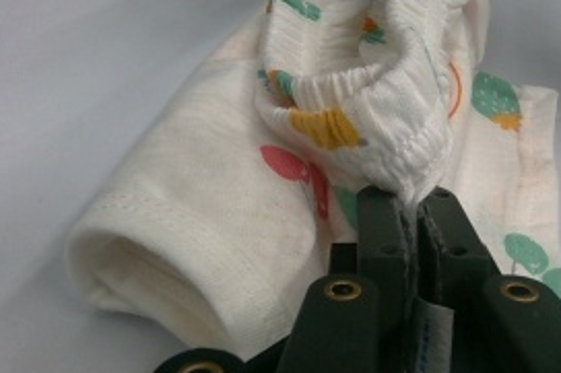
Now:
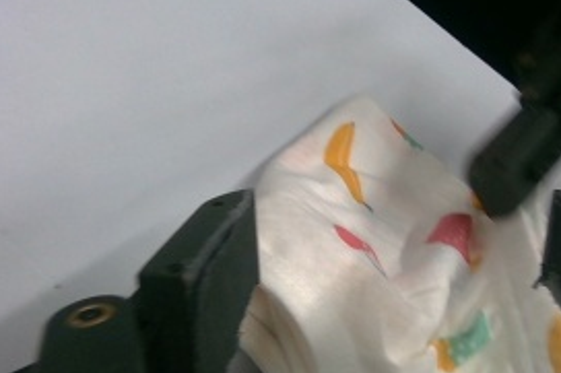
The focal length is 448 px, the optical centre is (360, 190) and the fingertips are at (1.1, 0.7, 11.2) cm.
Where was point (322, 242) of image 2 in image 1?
[240, 172]
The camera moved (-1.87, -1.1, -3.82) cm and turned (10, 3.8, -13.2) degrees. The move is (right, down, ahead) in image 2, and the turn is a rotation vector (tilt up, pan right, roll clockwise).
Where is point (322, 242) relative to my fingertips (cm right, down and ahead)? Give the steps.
In image 1: (240, 172)
Lens distortion: small
Corrected for the turn = (240, 172) rotated by (-10, -3.8, 13.2) degrees = (206, 219)
Shift in x = 206 - 322 = -116 px
Pixels from centre = 206 - 360 = -154 px
Depth = (focal length * move right - pixels from centre * move ahead) / shift = (448 * (-1.87) - (-154) * (-3.82)) / (-116) = (-837.76 - 588.28) / (-116) = -1426.04 / (-116) = 12.3 cm
Right of the camera = (x - centre x) * depth / focal length = (322 - 360) * 12.3 / 448 = -1.0 cm
Down from the camera = (y - centre y) * depth / focal length = (242 - 190) * 12.3 / 448 = 1.4 cm
From the fingertips = (right, down, depth) - fingertips = (-1.0, 1.4, 12.3) - (1.1, 0.7, 11.2) = (-2.1, 0.7, 1.1) cm
Between the fingers? maybe
